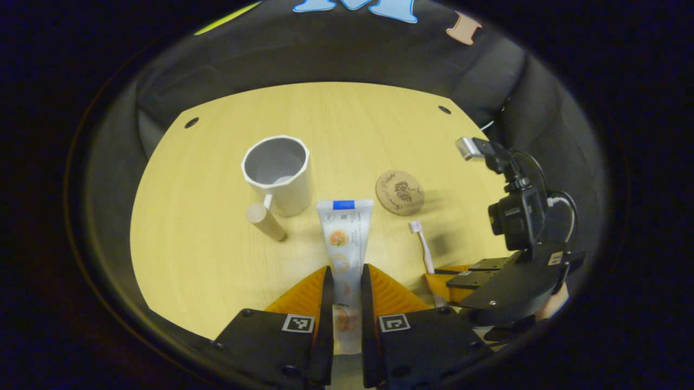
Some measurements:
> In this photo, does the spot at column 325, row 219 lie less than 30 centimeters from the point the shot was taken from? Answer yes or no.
Yes
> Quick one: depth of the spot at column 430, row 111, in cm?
46.2
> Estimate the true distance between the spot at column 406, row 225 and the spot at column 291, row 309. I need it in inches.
9.4
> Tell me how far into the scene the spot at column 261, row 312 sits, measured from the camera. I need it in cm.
6.4
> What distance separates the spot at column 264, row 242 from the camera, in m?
0.235
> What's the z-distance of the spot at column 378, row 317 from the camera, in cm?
6.7
